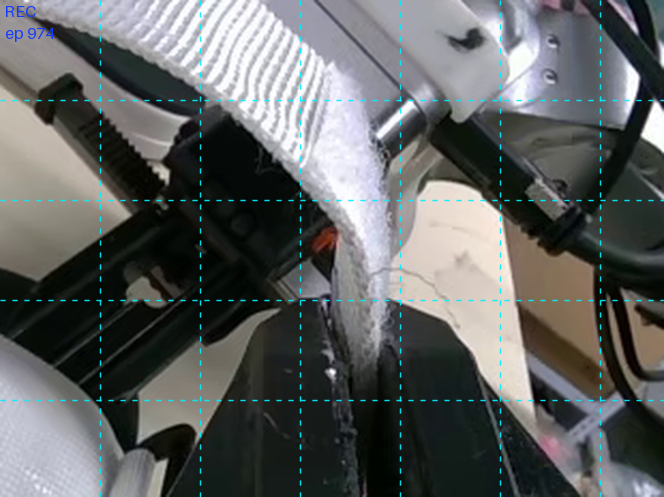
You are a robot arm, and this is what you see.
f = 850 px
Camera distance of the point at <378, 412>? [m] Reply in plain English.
The depth at the point at <378, 412> is 0.079 m.

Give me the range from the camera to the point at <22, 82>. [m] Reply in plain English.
Seen from the camera, the point at <22, 82> lies at a depth of 0.320 m.

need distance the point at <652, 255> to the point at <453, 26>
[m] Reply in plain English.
The direct distance between the point at <652, 255> and the point at <453, 26> works out to 0.143 m.

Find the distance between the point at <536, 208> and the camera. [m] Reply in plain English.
The range from the camera to the point at <536, 208> is 0.166 m.

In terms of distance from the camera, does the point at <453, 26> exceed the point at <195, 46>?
yes

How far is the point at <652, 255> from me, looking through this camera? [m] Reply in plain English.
The z-distance from the camera to the point at <652, 255> is 0.267 m.

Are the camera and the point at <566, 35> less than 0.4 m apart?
yes

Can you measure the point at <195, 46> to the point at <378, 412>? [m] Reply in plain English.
The distance of the point at <195, 46> from the point at <378, 412> is about 0.038 m.

